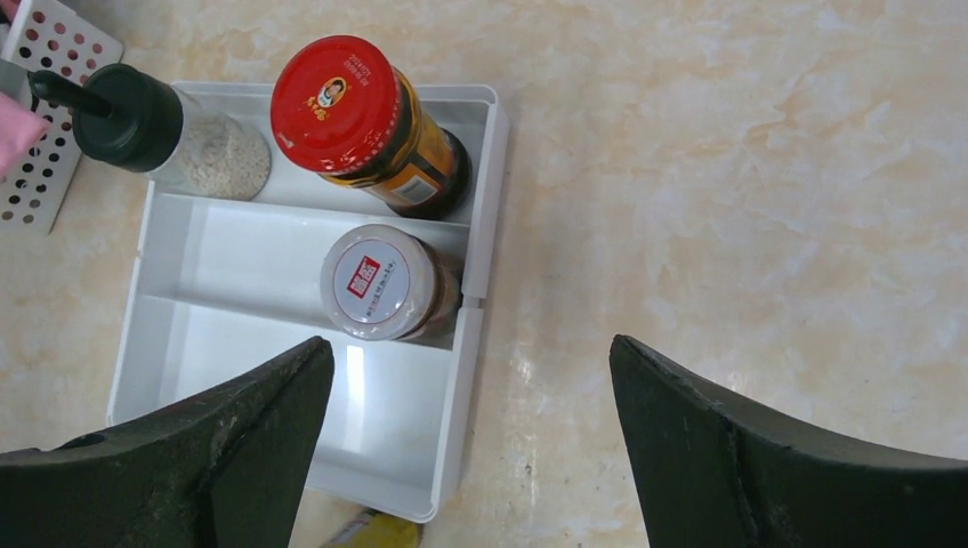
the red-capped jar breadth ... 6.1 cm
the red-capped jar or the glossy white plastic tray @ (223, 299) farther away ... the glossy white plastic tray
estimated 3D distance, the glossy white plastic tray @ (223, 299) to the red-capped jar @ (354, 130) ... 24.8 cm
